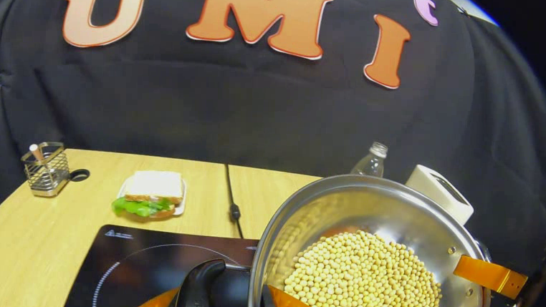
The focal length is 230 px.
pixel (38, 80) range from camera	403 mm
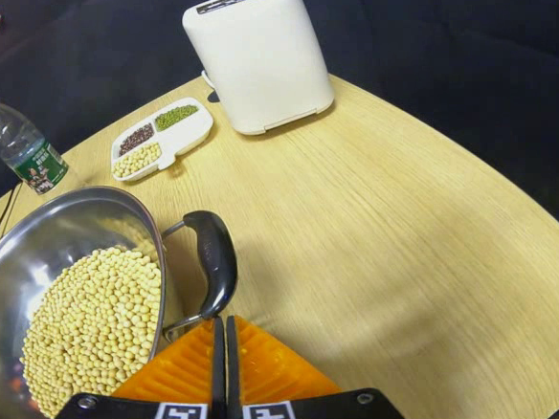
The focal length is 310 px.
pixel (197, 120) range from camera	391 mm
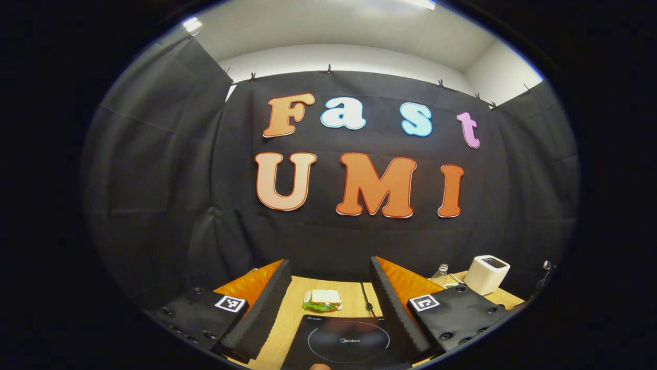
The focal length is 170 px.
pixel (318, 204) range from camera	724 mm
